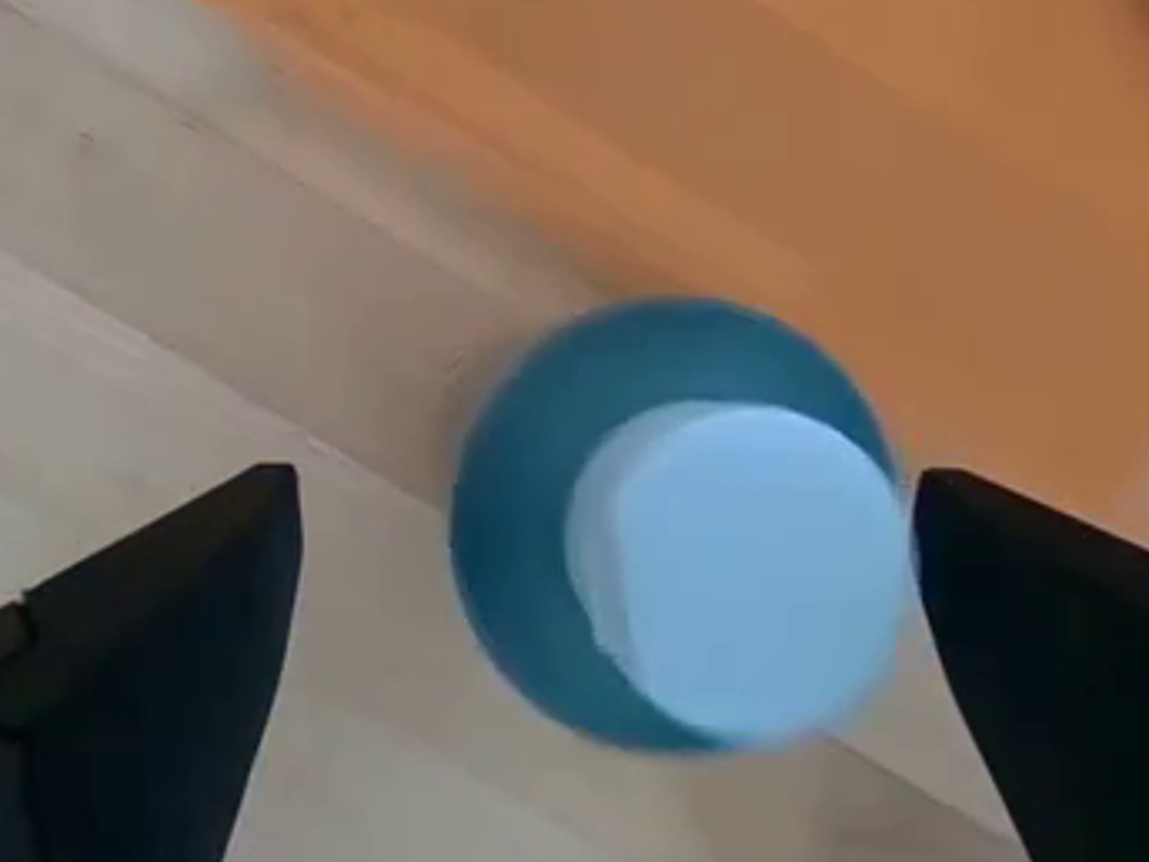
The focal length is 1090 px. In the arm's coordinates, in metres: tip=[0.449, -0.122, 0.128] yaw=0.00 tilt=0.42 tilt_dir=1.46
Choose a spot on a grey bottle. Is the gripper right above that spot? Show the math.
Grey bottle: pixel (739, 556)
Spot straight below the gripper: (620, 515)
Offset right in the image ≈ 0.007 m
Offset up in the image ≈ -0.001 m
Image right, in the arm's axes = (cos(yaw), sin(yaw)) = (cos(0.00), sin(0.00)) = (1.000, 0.000)
Image up, in the arm's axes = (-sin(yaw), cos(yaw)) = (0.000, 1.000)
Move = offset right · image right + offset up · image up = 0.007 · (1.000, 0.000) + (-0.001) · (0.000, 1.000) = (0.007, -0.001) m
New position = tip + move = (0.449, -0.122) + (0.007, -0.001) = (0.456, -0.123) m
Distance to move = √(0.007² + (-0.001)²) = 0.007 m
Lined up (within 0.02 m)? 0.007 < 0.02, so yes
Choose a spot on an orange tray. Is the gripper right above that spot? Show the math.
Orange tray: pixel (723, 8)
Spot straight below the gripper: (620, 515)
Offset right in the image ≈ 0.046 m
Offset up in the image ≈ 0.103 m
Image right, in the arm's axes = (cos(yaw), sin(yaw)) = (cos(0.00), sin(0.00)) = (1.000, 0.000)
Image up, in the arm's axes = (-sin(yaw), cos(yaw)) = (0.000, 1.000)
Move = offset right · image right + offset up · image up = 0.046 · (1.000, 0.000) + 0.103 · (0.000, 1.000) = (0.046, 0.103) m
New position = tip + move = (0.449, -0.122) + (0.046, 0.103) = (0.495, -0.019) m
Distance to move = √(0.046² + 0.103²) = 0.113 m
Lined up (within 0.02 m)? 0.113 ≥ 0.02, so no
